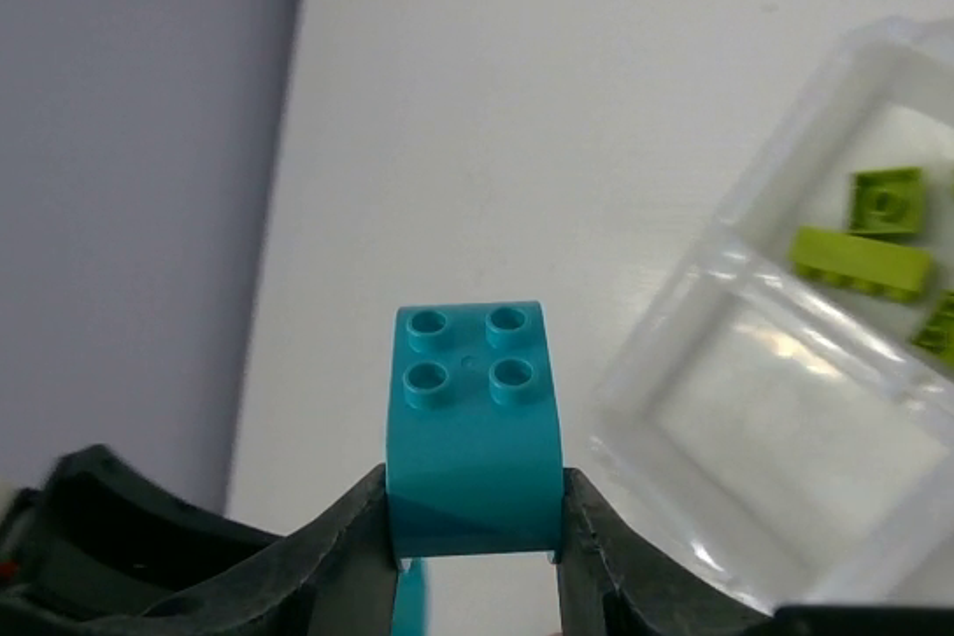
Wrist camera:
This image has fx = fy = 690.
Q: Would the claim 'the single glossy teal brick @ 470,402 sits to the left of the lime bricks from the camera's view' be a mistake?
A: no
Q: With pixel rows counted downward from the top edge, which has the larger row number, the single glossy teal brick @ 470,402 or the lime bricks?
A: the single glossy teal brick
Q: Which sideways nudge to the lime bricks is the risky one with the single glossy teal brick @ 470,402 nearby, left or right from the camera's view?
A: left
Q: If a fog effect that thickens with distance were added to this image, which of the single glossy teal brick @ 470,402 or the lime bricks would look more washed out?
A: the lime bricks
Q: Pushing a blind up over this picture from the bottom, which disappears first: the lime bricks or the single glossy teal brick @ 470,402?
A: the single glossy teal brick
